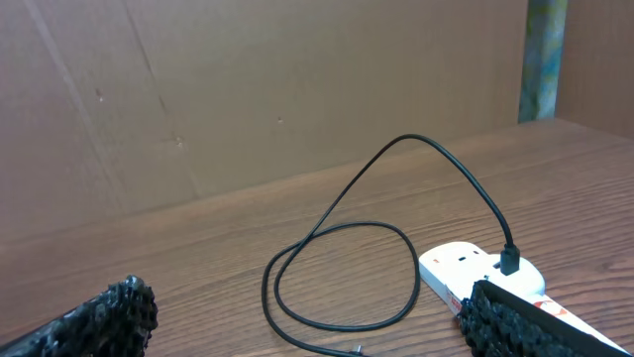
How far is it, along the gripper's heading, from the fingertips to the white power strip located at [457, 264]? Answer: 0.177 meters
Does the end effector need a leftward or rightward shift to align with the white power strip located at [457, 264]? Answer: Right
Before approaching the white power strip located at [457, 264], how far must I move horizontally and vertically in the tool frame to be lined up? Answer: 0.138 meters right / 0.135 meters down
